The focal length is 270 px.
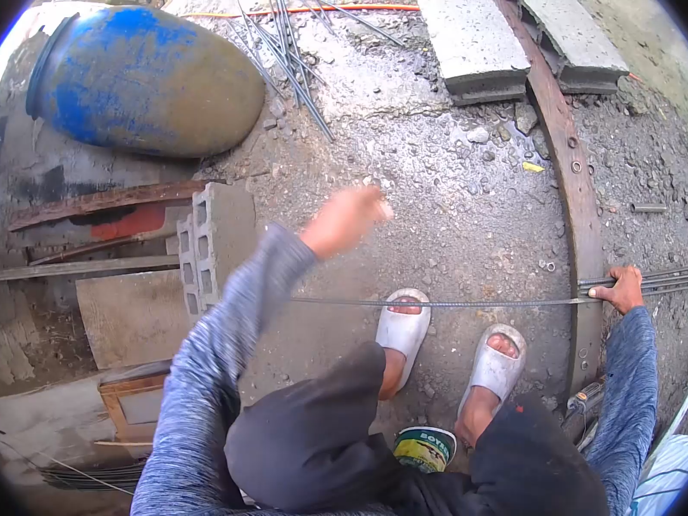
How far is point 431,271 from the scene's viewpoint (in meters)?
0.603

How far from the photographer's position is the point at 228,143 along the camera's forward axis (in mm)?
834

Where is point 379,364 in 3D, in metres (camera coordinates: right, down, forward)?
(0.056, 0.170, 0.396)

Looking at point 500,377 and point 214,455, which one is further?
point 500,377

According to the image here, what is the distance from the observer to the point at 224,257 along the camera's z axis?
751 mm

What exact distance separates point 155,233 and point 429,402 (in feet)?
3.548

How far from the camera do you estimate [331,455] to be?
0.176m

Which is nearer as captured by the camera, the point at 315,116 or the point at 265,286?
the point at 265,286

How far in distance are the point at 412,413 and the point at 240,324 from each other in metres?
0.572

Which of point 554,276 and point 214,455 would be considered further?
point 554,276

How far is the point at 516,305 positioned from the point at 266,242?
52.4 cm

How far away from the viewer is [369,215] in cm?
37.7

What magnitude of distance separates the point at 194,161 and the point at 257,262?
3.312ft

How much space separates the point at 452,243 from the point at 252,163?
2.375 feet

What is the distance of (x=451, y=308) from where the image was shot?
0.579m

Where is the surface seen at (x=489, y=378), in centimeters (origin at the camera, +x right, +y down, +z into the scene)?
(30.9, 25.6, 45.9)

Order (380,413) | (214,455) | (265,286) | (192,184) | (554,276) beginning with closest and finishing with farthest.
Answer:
1. (214,455)
2. (265,286)
3. (554,276)
4. (380,413)
5. (192,184)

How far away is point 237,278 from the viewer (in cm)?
32.2

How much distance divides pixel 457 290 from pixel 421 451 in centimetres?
40.4

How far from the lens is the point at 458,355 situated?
1.848ft

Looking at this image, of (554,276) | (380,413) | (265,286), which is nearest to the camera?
(265,286)

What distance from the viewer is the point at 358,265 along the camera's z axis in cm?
70.1

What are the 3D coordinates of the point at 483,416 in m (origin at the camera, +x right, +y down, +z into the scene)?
(0.272, 0.308, 0.393)
